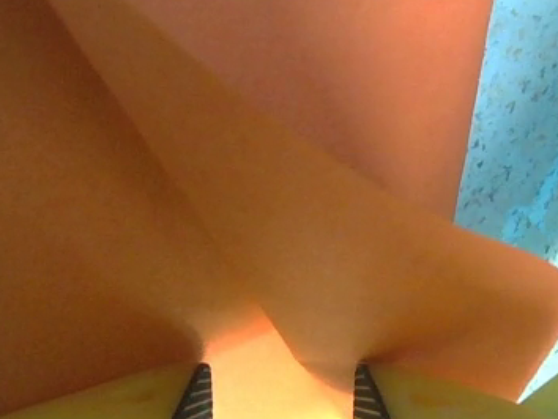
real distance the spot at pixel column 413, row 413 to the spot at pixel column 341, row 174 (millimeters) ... 36
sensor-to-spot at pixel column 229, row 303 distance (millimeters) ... 92
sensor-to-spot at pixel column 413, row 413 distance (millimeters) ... 73
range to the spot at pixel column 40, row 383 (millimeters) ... 76
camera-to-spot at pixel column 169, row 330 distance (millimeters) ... 86
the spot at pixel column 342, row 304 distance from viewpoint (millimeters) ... 101
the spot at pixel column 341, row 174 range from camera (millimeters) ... 94
